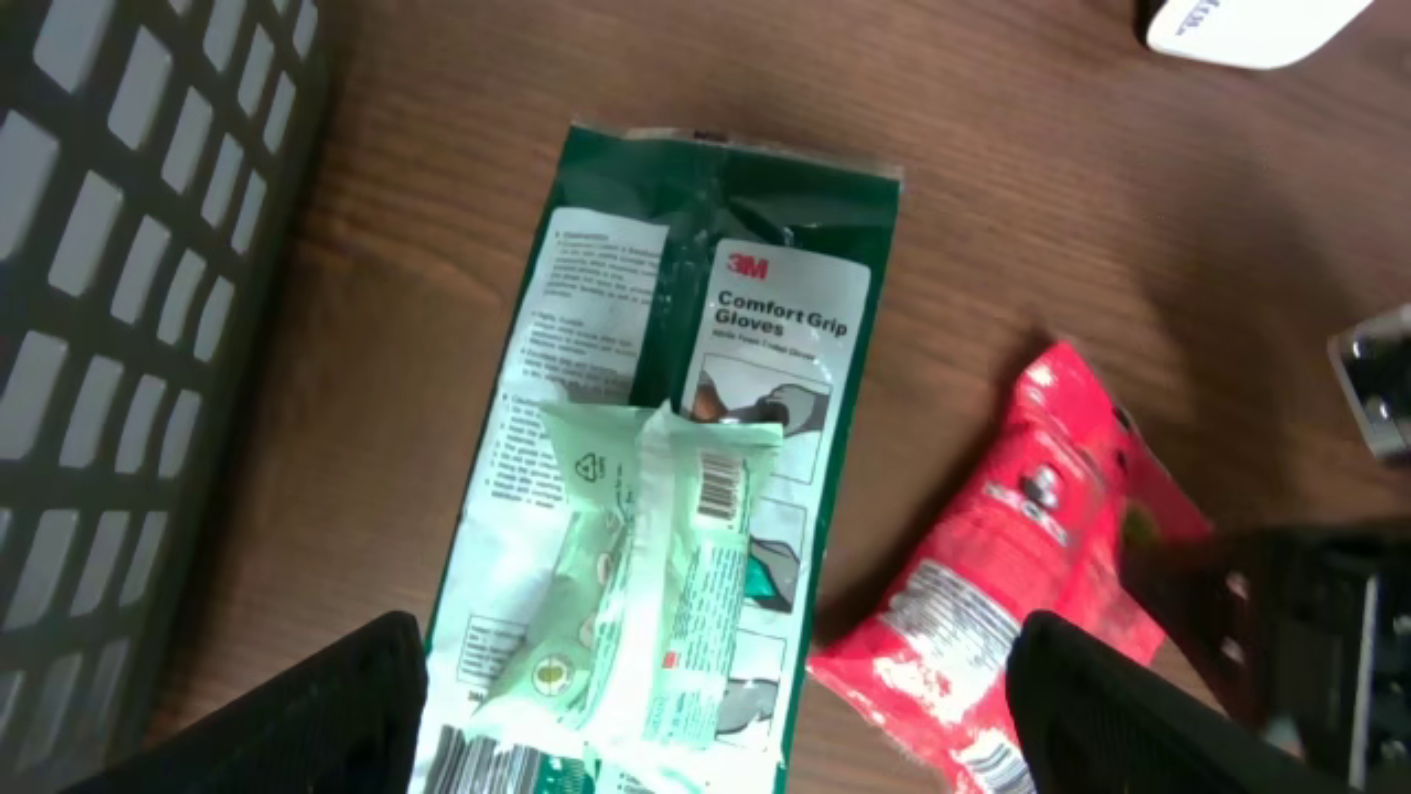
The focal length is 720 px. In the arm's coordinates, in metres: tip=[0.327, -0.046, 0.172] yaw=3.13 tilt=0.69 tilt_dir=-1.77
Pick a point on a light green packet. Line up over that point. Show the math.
Light green packet: pixel (664, 475)
Going straight down, the gripper lands at: (641, 598)
Gap right in the picture ≈ 0.007 m
Gap up in the picture ≈ 0.038 m
Picture right, in the arm's axes = (cos(yaw), sin(yaw)) = (cos(3.13), sin(3.13)) = (-1.000, 0.012)
Picture up, in the arm's axes = (-sin(yaw), cos(yaw)) = (-0.012, -1.000)
Move = gap right × picture right + gap up × picture up = 0.007 × (-1.000, 0.012) + 0.038 × (-0.012, -1.000) = (-0.007, -0.038) m
New position = tip + move = (0.327, -0.046) + (-0.007, -0.038) = (0.320, -0.084) m
Length of the move = √((-0.007)² + (-0.038)²) = 0.039 m
Already lined up (within 0.02 m)? 0.039 ≥ 0.02, so no
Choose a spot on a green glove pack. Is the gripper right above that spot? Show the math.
Green glove pack: pixel (697, 307)
Going straight down, the gripper lands at: (641, 598)
Gap right in the picture ≈ 0.020 m
Gap up in the picture ≈ 0.104 m
Picture right, in the arm's axes = (cos(yaw), sin(yaw)) = (cos(3.13), sin(3.13)) = (-1.000, 0.012)
Picture up, in the arm's axes = (-sin(yaw), cos(yaw)) = (-0.012, -1.000)
Move = gap right × picture right + gap up × picture up = 0.020 × (-1.000, 0.012) + 0.104 × (-0.012, -1.000) = (-0.021, -0.104) m
New position = tip + move = (0.327, -0.046) + (-0.021, -0.104) = (0.306, -0.150) m
Length of the move = √((-0.021)² + (-0.104)²) = 0.106 m
Lined up (within 0.02 m)? 0.106 ≥ 0.02, so no
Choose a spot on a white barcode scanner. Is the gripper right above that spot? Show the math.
White barcode scanner: pixel (1251, 34)
Going straight down, the gripper lands at: (641, 598)
Gap right in the picture ≈ 0.279 m
Gap up in the picture ≈ 0.256 m
Picture right, in the arm's axes = (cos(yaw), sin(yaw)) = (cos(3.13), sin(3.13)) = (-1.000, 0.012)
Picture up, in the arm's axes = (-sin(yaw), cos(yaw)) = (-0.012, -1.000)
Move = gap right × picture right + gap up × picture up = 0.279 × (-1.000, 0.012) + 0.256 × (-0.012, -1.000) = (-0.282, -0.253) m
New position = tip + move = (0.327, -0.046) + (-0.282, -0.253) = (0.045, -0.299) m
Length of the move = √((-0.282)² + (-0.253)²) = 0.379 m
Lined up (within 0.02 m)? 0.379 ≥ 0.02, so no
